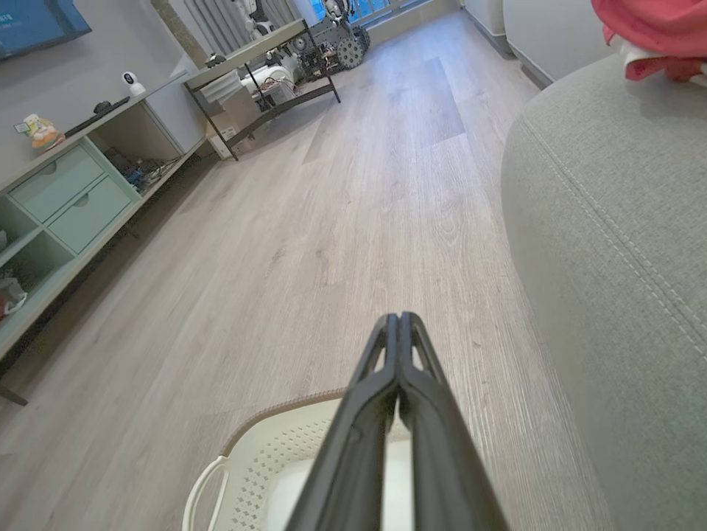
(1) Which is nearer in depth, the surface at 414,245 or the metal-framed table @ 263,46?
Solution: the surface at 414,245
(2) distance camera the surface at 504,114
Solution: 123.7cm
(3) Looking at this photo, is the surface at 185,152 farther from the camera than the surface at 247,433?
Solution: yes
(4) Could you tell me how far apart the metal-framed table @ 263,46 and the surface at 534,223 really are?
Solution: 210.5cm
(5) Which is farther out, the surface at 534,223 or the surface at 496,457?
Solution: the surface at 496,457
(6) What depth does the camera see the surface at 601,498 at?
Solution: 40.0cm
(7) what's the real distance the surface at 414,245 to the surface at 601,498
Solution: 63.2cm
